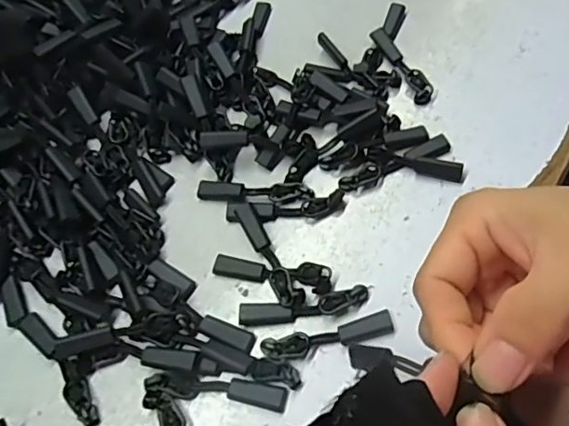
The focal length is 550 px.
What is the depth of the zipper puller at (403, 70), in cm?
30.6
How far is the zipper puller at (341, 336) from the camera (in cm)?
23.6
